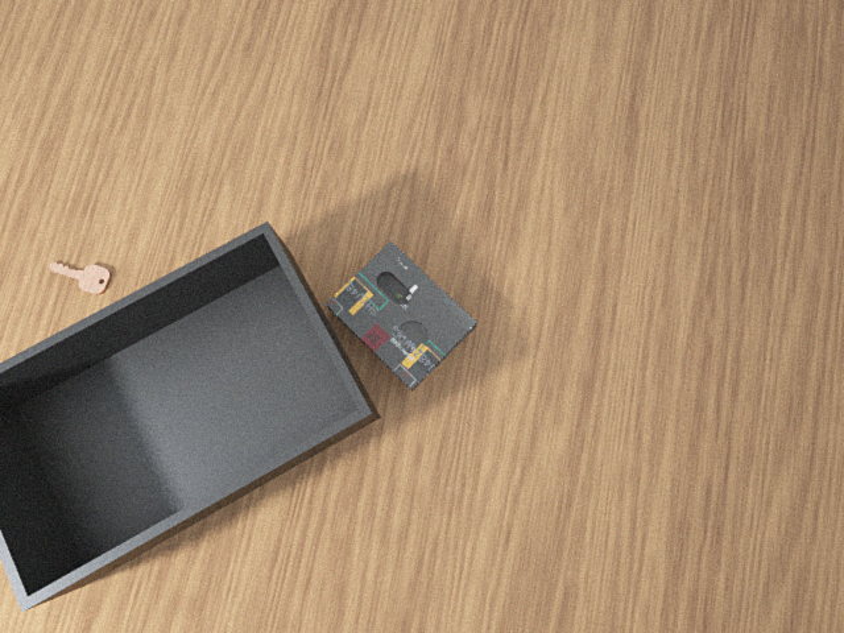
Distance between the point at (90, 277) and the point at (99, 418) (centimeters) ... 9.4
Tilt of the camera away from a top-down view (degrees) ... 11
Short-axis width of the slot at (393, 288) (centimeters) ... 1.2
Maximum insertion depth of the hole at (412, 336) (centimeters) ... 0.3
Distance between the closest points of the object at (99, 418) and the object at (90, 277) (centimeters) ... 3.7
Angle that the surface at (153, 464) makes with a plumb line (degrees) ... 90
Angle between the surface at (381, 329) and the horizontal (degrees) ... 0
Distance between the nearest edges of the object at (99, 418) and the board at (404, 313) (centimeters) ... 0.4
